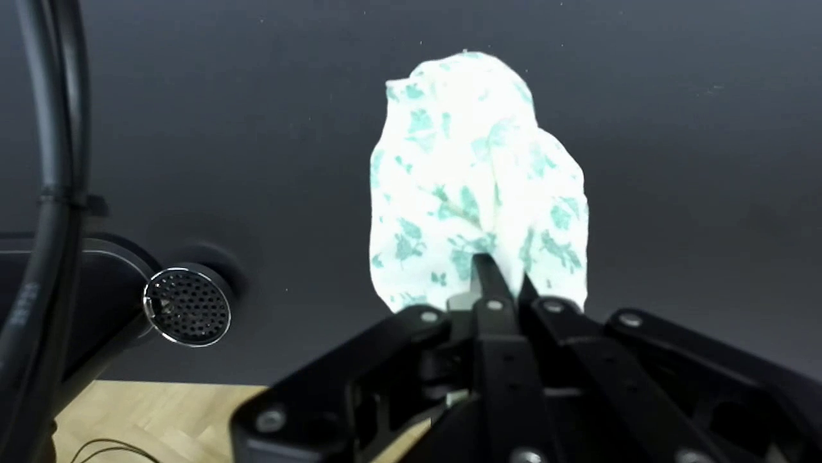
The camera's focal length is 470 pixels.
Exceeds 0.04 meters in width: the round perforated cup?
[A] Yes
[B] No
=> A
